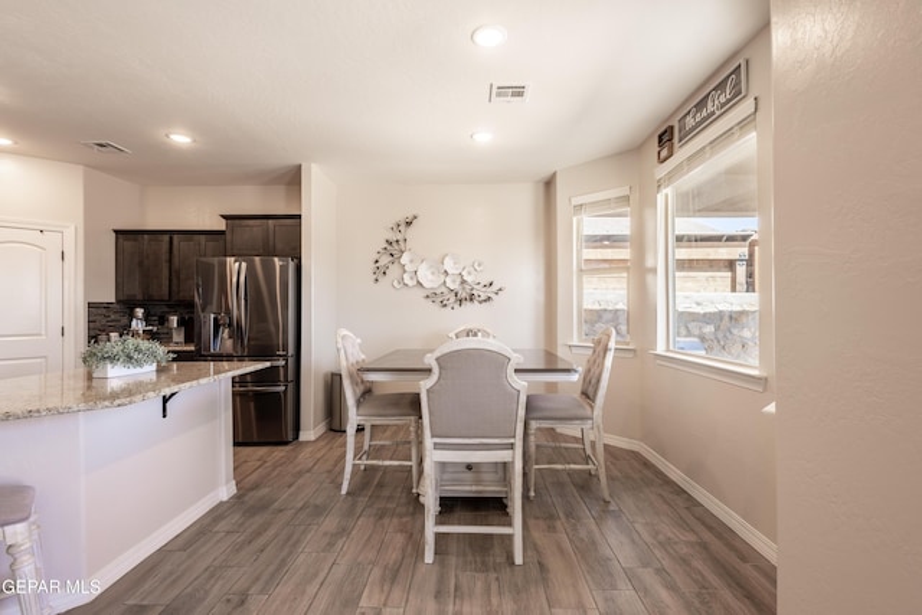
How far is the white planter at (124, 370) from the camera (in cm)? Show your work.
Edge pixels: (91, 371), (156, 370)
Physical size ≈ 30.4 cm
Size in the image = √((156 − 91)² + (371 − 370)²) = 65 px
Focal length ≈ 400 px
Depth = focal length × physical size ÷ size in the image = 400 × 30.4 ÷ 65 = 187.1 cm
